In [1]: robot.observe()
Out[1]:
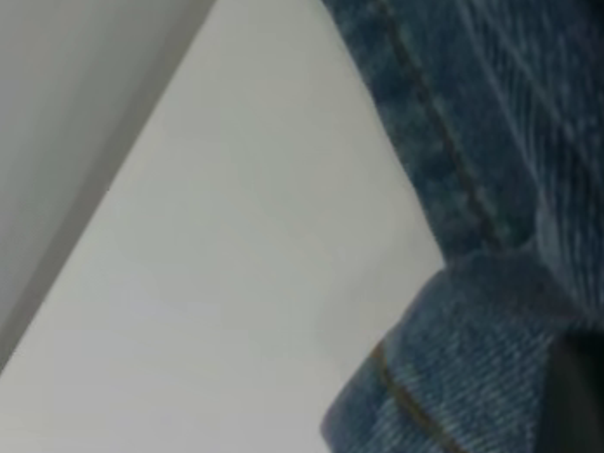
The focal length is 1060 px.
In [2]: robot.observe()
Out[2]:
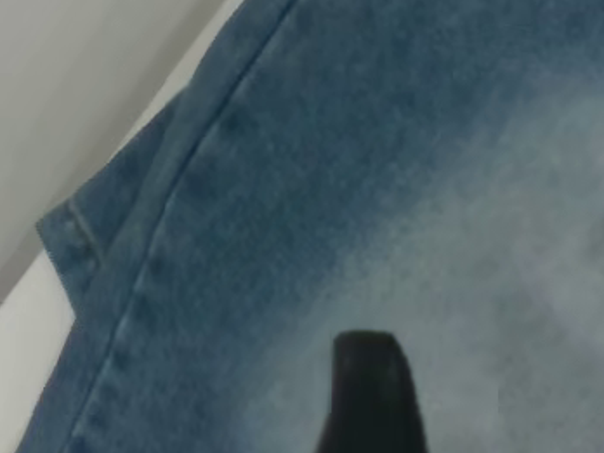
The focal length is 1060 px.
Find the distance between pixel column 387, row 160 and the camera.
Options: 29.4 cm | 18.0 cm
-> 29.4 cm
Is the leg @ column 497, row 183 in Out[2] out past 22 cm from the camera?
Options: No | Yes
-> Yes
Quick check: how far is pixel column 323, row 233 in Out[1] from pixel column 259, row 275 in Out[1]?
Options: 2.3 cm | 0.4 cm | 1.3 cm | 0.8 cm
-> 2.3 cm
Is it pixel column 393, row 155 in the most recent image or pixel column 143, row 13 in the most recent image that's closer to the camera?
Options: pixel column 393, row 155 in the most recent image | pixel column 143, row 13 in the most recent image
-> pixel column 393, row 155 in the most recent image
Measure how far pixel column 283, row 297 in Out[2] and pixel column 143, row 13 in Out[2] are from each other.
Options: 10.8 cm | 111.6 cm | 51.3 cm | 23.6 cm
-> 10.8 cm
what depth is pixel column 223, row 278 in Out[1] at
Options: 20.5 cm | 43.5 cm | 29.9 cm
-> 29.9 cm
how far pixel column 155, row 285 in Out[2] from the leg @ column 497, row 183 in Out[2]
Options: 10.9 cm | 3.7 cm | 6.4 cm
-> 10.9 cm
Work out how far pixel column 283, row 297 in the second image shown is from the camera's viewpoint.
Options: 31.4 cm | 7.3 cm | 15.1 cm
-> 31.4 cm
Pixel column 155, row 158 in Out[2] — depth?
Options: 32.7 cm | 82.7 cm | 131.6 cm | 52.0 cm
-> 32.7 cm
